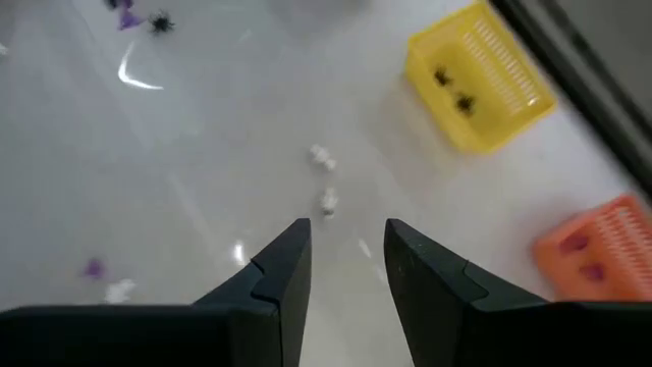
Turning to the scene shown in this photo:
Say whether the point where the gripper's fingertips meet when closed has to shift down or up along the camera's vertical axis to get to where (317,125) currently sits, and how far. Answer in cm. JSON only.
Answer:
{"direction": "up", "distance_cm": 8.4}

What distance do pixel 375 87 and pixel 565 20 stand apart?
275mm

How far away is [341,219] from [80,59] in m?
0.348

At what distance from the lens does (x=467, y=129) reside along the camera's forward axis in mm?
350

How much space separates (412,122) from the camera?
401 mm

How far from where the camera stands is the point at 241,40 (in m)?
0.397

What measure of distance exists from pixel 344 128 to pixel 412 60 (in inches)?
4.20

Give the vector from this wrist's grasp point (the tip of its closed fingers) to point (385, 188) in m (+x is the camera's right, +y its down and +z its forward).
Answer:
(0.060, -0.012, 0.275)

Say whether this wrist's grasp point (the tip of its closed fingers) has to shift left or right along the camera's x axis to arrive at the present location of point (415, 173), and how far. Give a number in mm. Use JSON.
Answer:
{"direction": "right", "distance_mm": 97}

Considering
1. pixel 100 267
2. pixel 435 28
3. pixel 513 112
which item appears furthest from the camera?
pixel 513 112

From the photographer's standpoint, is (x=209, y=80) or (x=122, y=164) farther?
(x=209, y=80)

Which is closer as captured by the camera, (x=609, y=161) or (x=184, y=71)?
(x=184, y=71)

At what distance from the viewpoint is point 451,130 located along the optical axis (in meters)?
0.378

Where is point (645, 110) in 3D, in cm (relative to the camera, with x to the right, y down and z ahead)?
(40.6, -9.0, 41.5)

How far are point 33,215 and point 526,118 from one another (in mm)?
551

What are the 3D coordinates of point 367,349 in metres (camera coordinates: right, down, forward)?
(0.046, 0.178, 0.352)

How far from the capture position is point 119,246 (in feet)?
1.132

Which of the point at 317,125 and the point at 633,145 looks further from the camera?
the point at 633,145

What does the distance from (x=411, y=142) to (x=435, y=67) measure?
3.97 inches

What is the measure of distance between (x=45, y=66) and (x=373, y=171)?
389 millimetres

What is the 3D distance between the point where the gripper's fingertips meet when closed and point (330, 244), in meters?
0.262

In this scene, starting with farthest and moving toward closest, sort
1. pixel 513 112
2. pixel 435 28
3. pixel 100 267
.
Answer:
pixel 513 112 > pixel 435 28 > pixel 100 267

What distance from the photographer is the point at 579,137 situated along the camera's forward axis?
42.3 centimetres

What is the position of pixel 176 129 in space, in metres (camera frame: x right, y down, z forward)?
(-0.166, -0.059, 0.371)

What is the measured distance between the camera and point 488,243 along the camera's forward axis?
1.265 feet

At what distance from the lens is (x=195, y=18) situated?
39.6 cm

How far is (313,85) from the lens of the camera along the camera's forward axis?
0.397 m
